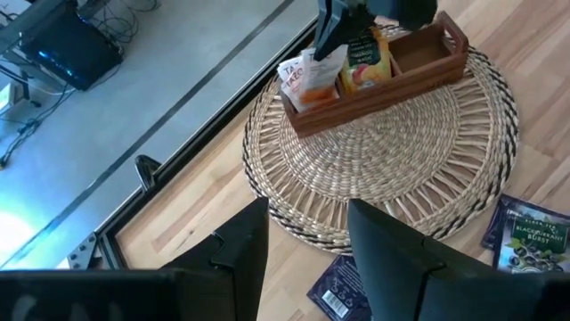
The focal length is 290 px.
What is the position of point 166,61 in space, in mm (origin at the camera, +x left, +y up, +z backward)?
(974, 819, -2328)

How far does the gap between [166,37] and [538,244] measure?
2.813 m

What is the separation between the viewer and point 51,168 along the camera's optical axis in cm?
224.3

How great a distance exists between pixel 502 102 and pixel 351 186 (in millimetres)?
219

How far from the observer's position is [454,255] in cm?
6.6

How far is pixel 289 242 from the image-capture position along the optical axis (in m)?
0.385

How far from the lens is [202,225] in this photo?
0.445 meters

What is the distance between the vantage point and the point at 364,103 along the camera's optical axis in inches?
15.59

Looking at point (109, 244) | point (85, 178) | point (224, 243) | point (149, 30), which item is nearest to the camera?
point (224, 243)

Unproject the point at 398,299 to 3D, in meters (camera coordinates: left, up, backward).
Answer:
(-0.027, -0.033, -0.070)

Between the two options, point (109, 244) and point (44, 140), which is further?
point (44, 140)

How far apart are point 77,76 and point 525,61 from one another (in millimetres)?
3044

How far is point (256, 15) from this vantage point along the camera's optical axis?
2.182 m

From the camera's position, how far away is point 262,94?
518 millimetres

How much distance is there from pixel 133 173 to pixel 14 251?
103.2cm

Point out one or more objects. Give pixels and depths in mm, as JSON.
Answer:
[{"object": "orange sachet", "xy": [365, 61], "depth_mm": 375}]

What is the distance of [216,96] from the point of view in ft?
6.326

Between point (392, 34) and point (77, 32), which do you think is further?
point (77, 32)
